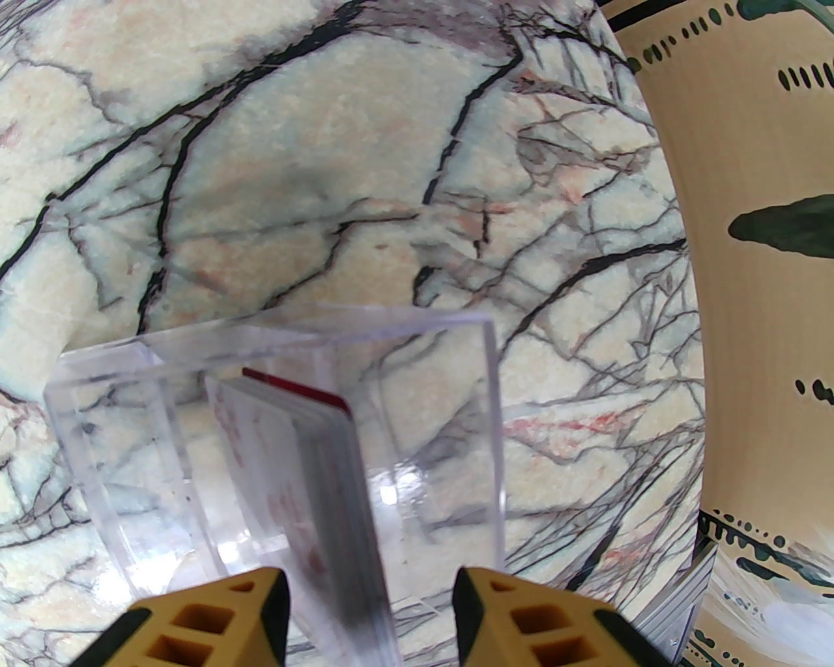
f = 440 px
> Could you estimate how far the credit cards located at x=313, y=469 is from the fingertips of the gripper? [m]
About 0.033 m.
